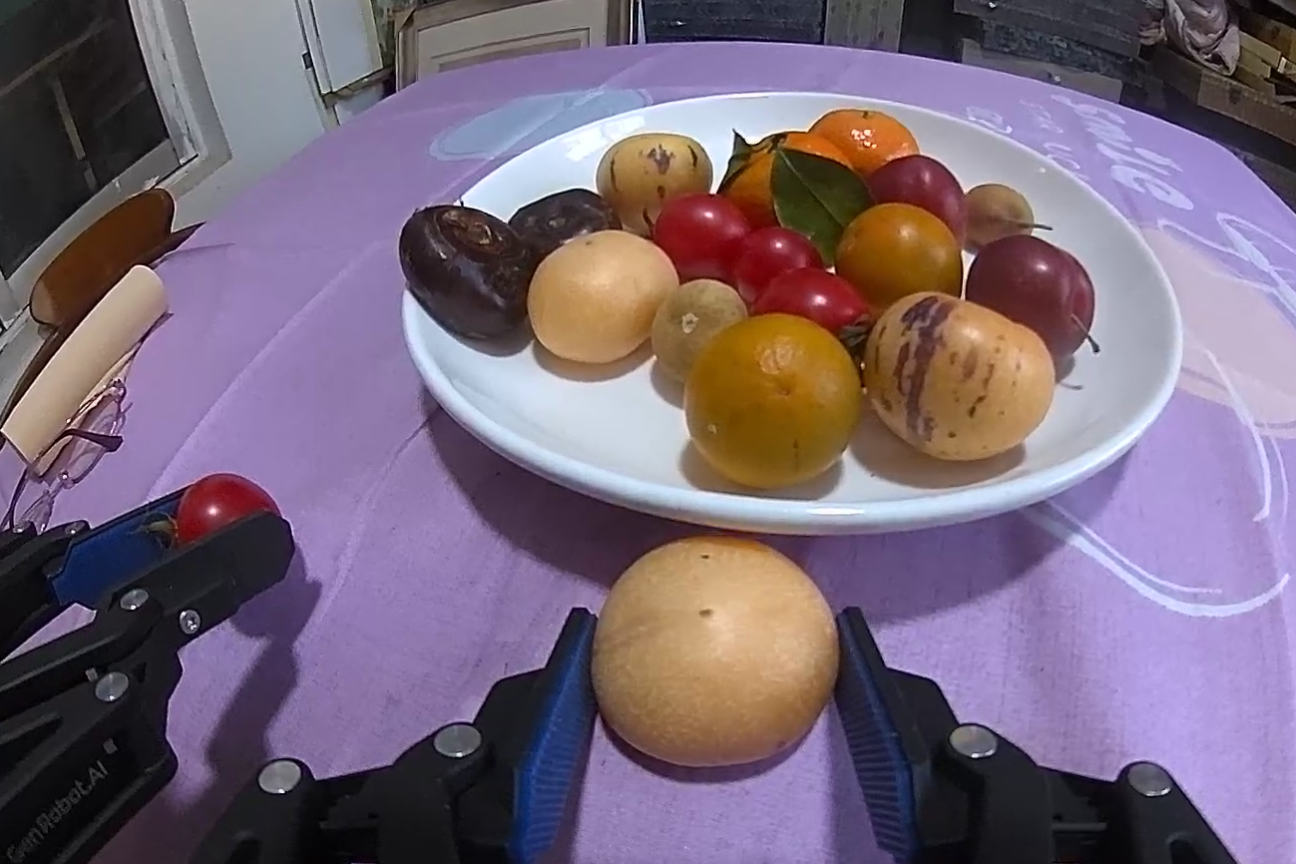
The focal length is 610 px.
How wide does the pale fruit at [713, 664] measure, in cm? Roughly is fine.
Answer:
4
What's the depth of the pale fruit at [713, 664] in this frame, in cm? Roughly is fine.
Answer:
10
